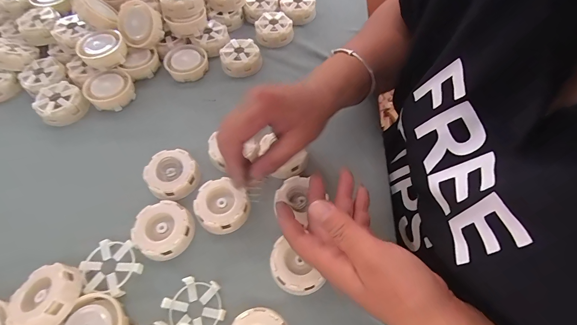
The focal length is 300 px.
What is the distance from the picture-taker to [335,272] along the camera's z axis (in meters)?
0.229

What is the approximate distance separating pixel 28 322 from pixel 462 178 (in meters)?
0.391

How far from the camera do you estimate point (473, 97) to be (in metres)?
0.238

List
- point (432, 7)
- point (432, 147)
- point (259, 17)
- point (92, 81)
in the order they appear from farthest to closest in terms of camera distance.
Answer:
point (259, 17), point (92, 81), point (432, 7), point (432, 147)

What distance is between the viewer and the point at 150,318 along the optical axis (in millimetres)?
300

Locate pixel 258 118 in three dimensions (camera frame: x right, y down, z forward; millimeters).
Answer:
(-26, -38, 261)

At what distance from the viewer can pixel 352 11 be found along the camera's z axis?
528 mm

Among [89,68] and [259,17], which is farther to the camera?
[259,17]

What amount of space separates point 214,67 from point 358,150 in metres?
0.259

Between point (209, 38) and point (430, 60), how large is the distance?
330 millimetres

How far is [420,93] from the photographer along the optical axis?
0.289m

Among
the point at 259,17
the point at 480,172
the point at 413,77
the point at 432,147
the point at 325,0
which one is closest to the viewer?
the point at 480,172

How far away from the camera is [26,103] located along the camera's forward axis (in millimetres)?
435

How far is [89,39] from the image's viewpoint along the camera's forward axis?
1.380ft

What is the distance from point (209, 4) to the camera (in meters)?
0.499

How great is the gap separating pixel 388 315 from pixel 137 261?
25.6 centimetres

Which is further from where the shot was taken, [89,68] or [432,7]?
[89,68]

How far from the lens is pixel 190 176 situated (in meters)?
0.361

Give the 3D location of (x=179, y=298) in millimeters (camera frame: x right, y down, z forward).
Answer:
(-112, 140, 309)

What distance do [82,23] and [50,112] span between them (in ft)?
0.455

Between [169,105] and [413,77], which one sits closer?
[413,77]

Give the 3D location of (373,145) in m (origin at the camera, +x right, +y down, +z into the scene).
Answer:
(0.113, -0.022, 0.401)

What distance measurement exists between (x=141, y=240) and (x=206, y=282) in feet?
0.271
